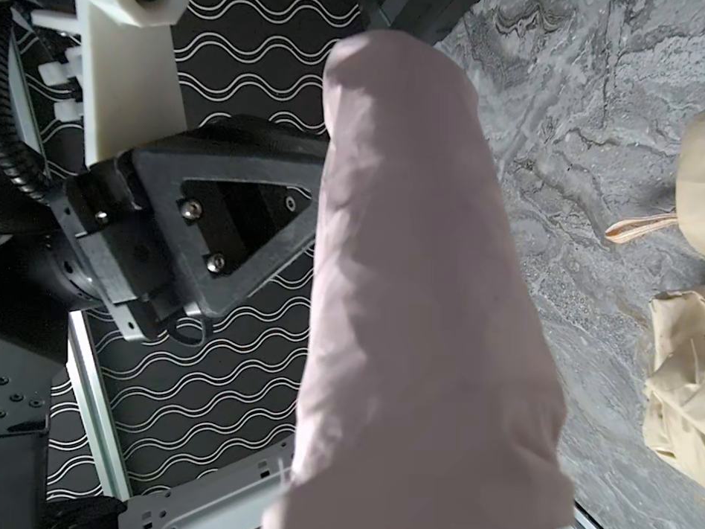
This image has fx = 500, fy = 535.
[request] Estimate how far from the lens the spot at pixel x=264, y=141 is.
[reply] The spot at pixel x=264, y=141 sits about 20 cm away.
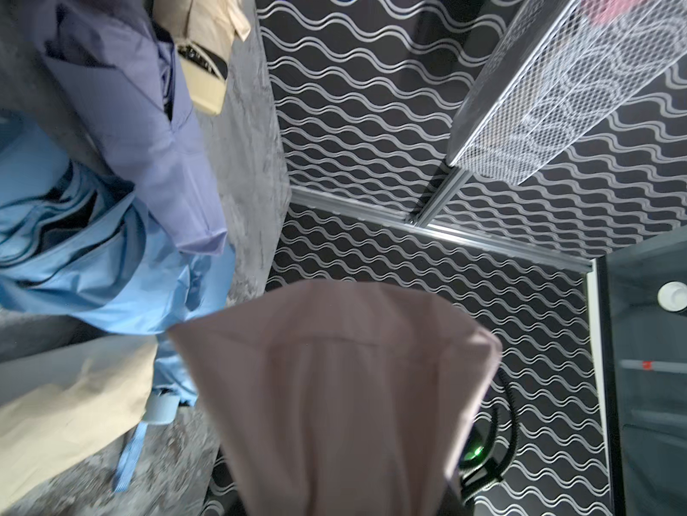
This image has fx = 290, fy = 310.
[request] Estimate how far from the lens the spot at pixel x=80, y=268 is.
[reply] The spot at pixel x=80, y=268 sits about 14 cm away.
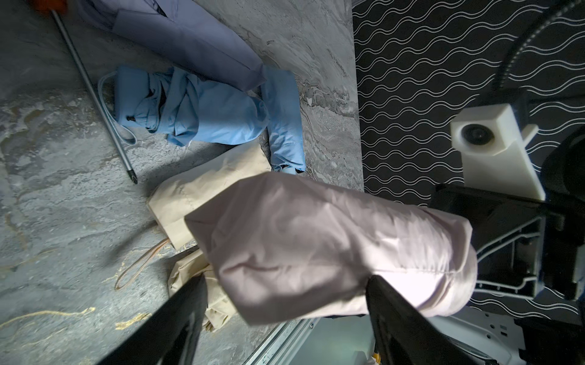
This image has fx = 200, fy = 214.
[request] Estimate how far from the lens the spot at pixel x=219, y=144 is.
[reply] The spot at pixel x=219, y=144 sits about 30 cm away.
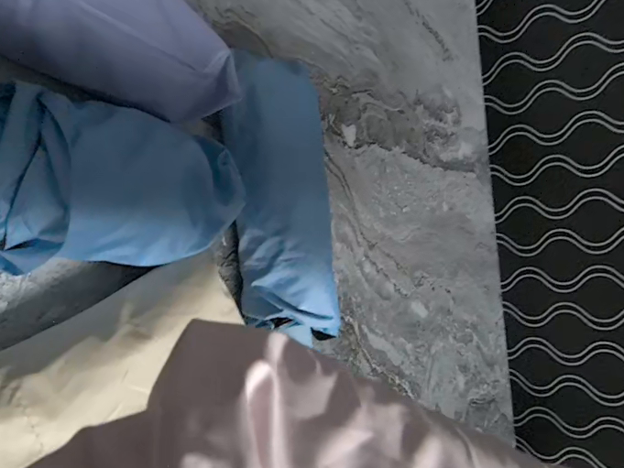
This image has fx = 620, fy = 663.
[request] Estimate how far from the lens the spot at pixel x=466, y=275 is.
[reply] The spot at pixel x=466, y=275 sits about 69 cm away.
